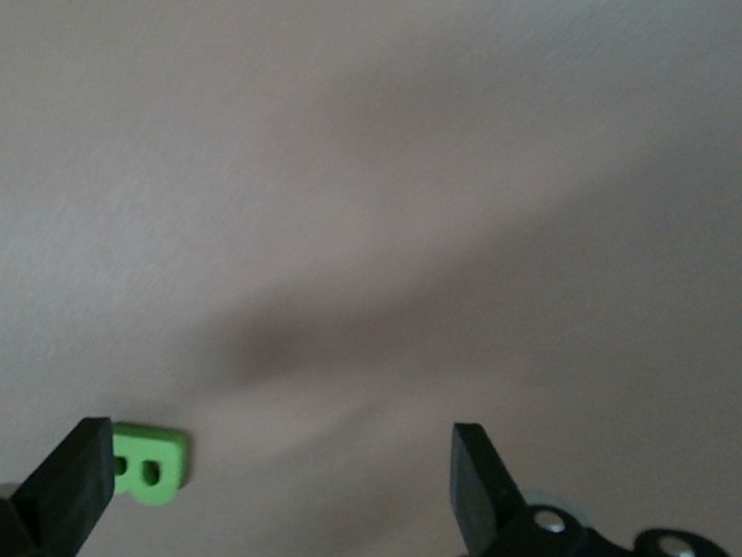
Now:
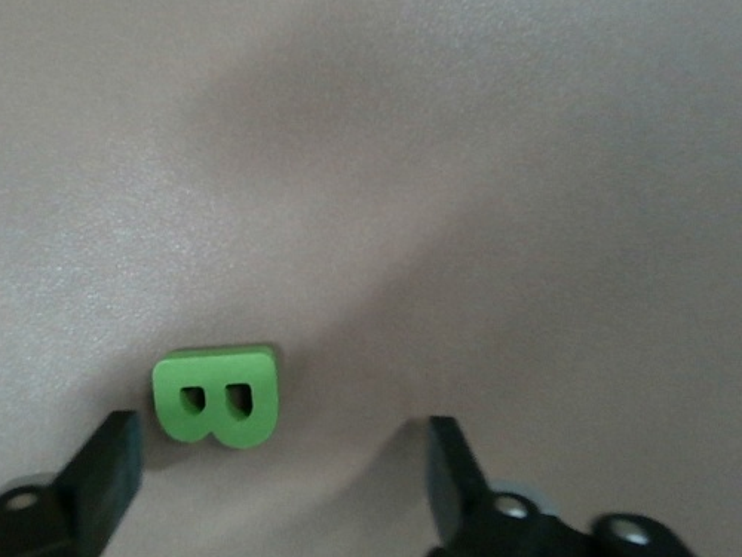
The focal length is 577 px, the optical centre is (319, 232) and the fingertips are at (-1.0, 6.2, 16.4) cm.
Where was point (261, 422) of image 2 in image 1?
[166, 489]
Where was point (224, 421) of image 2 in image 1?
[139, 484]
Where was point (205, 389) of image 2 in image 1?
[128, 460]
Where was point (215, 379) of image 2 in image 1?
[137, 454]
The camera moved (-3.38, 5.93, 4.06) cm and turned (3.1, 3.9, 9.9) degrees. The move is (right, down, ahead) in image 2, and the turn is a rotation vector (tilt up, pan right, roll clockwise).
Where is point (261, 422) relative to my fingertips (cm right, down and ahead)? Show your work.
Match in image 1: (166, 489)
Lens distortion: small
Without the rotation = (166, 489) rotated by (-3.1, -3.9, -9.9) degrees = (170, 560)
Disparity in y = 560 − 422 = 138 px
Pixels from centre = 560 − 232 = 328 px
Depth = (focal length × move down − pixels from centre × move ahead) / disparity = (577 × 5.93 − 328 × 4.06) / 138 = (3421.61 − 1331.68) / 138 = 2089.93 / 138 = 15.1 cm
Right of the camera = (x − centre x) × depth / focal length = (261 − 319) × 15.1 / 577 = -1.5 cm
Down from the camera = (y − centre y) × depth / focal length = (422 − 232) × 15.1 / 577 = 5.0 cm
From the fingertips = (right, down, depth) − fingertips = (-1.5, 5.0, 15.1) − (-1.0, 6.2, 16.4) = (-0.5, -1.2, -1.3) cm
Would the fingertips close on that exact spot? maybe
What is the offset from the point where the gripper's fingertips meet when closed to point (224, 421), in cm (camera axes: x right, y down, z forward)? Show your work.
Match in image 1: (139, 484)
Lens distortion: small
Without the rotation = (139, 484) rotated by (-3.1, -3.9, -9.9) degrees = (141, 560)
Disparity in y = 560 − 421 = 139 px
Pixels from centre = 560 − 232 = 328 px
Depth = (focal length × move down − pixels from centre × move ahead) / disparity = (577 × 5.93 − 328 × 4.06) / 139 = (3421.61 − 1331.68) / 139 = 2089.93 / 139 = 15.0 cm
Right of the camera = (x − centre x) × depth / focal length = (224 − 319) × 15.0 / 577 = -2.5 cm
Down from the camera = (y − centre y) × depth / focal length = (421 − 232) × 15.0 / 577 = 4.9 cm
From the fingertips = (right, down, depth) − fingertips = (-2.5, 4.9, 15.0) − (-1.0, 6.2, 16.4) = (-1.5, -1.3, -1.4) cm
Would the fingertips close on that exact spot? maybe
